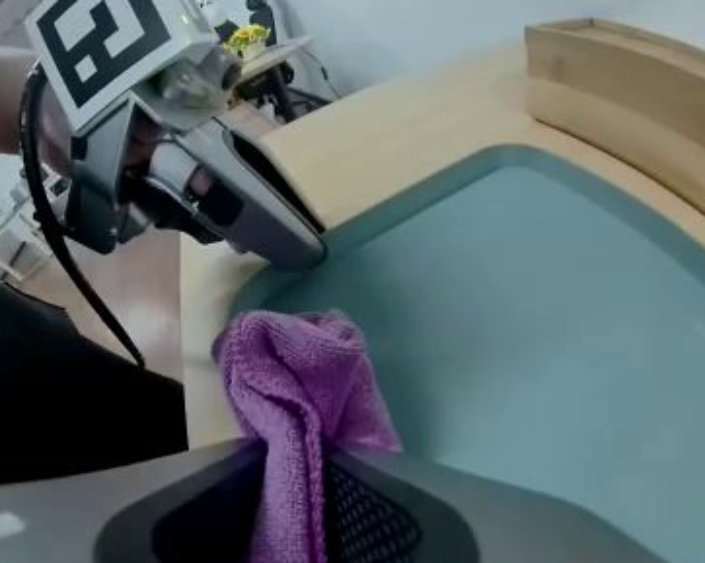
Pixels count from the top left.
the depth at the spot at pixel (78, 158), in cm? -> Approximately 10 cm
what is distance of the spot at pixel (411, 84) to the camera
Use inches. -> Approximately 14 in
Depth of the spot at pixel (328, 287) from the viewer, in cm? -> Approximately 17 cm
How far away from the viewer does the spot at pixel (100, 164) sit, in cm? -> Approximately 10 cm
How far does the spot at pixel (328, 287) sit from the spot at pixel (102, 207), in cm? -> Approximately 13 cm
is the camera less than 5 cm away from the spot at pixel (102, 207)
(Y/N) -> N
